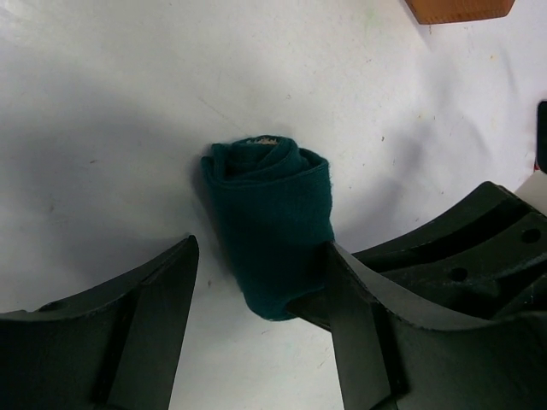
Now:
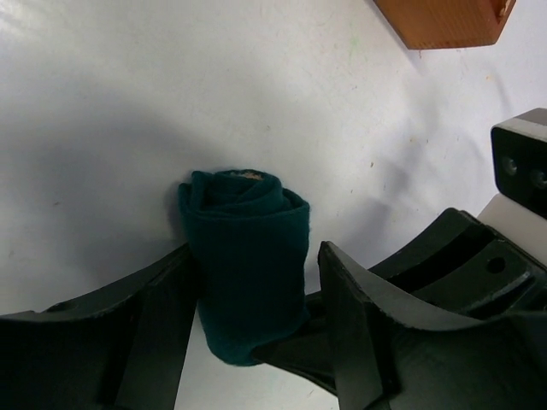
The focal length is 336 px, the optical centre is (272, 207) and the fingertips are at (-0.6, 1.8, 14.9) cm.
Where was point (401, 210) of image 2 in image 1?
[409, 184]
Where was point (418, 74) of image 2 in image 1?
[428, 50]
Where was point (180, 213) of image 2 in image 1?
[207, 185]
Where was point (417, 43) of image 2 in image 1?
[428, 17]
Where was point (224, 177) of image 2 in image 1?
[241, 146]
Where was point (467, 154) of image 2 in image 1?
[471, 132]
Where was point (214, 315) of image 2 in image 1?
[249, 274]
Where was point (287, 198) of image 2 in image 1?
[305, 158]
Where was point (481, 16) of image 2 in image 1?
out of view
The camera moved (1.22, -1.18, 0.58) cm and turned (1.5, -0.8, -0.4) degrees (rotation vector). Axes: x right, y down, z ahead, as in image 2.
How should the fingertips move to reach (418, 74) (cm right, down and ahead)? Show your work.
Same point in image 1: (428, 50)
Lens distortion: small
Corrected for the turn = (428, 50) rotated by (-1.5, 0.8, 0.4) degrees = (433, 61)
Disparity in x = 433 − 418 = 15 px
Pixels from centre = 433 − 272 = 161 px
Depth = (focal length × move right − pixels from centre × move ahead) / disparity = (336 × 1.22 − 161 × 0.58) / 15 = (409.92 − 93.38) / 15 = 316.54 / 15 = 21.1 cm
Right of the camera = (x − centre x) × depth / focal length = (418 − 272) × 21.1 / 336 = 9.2 cm
Down from the camera = (y − centre y) × depth / focal length = (74 − 207) × 21.1 / 336 = -8.4 cm
From the fingertips = (right, down, depth) − fingertips = (9.2, -8.4, 21.1) − (-0.6, 1.8, 14.9) = (9.8, -10.2, 6.2) cm
Would the fingertips close on that exact spot? no
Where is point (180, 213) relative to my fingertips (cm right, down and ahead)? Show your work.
Same point in image 1: (207, 185)
Lens distortion: small
Corrected for the turn = (207, 185) rotated by (-1.5, 0.8, 0.4) degrees = (212, 193)
Disparity in x = 212 − 180 = 32 px
Pixels from centre = 212 − 272 = -60 px
Depth = (focal length × move right − pixels from centre × move ahead) / disparity = (336 × 1.22 − (-60) × 0.58) / 32 = (409.92 − (-34.8)) / 32 = 444.72 / 32 = 13.9 cm
Right of the camera = (x − centre x) × depth / focal length = (180 − 272) × 13.9 / 336 = -3.8 cm
Down from the camera = (y − centre y) × depth / focal length = (213 − 207) × 13.9 / 336 = 0.2 cm
From the fingertips = (right, down, depth) − fingertips = (-3.8, 0.2, 13.9) − (-0.6, 1.8, 14.9) = (-3.2, -1.6, -1.0) cm
Would the fingertips close on that exact spot? maybe
